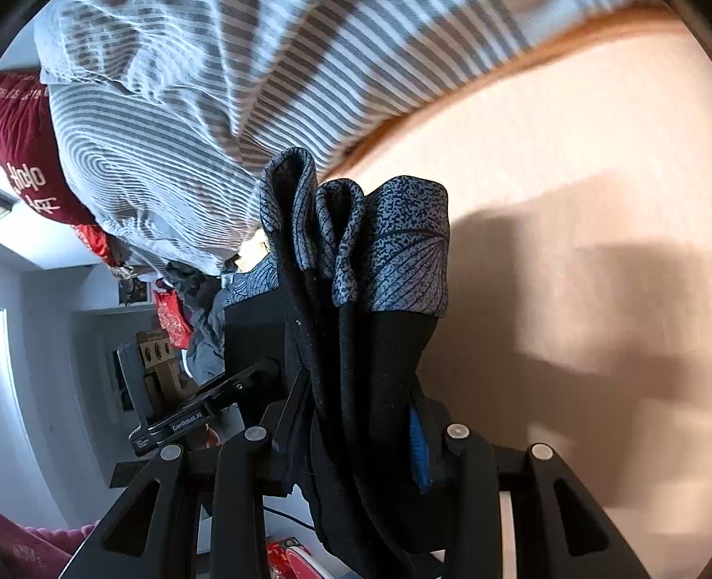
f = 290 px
How far away from the viewer does the spot at pixel (405, 195) sit? Answer: 10.5cm.
depth check: the spot at pixel (511, 370) vs the spot at pixel (327, 102), which is farther Answer: The spot at pixel (327, 102).
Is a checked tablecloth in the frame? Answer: No.
